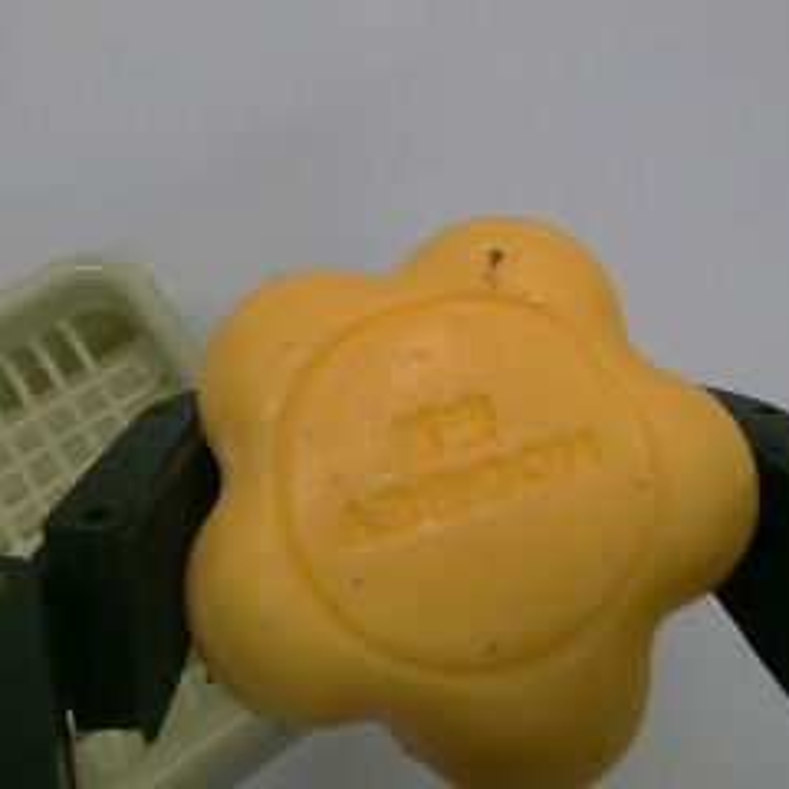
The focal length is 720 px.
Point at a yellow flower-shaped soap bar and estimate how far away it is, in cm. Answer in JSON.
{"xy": [488, 501], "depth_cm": 6.7}
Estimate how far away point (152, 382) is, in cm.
18.3
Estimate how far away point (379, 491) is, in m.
0.068
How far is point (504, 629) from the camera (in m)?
0.065
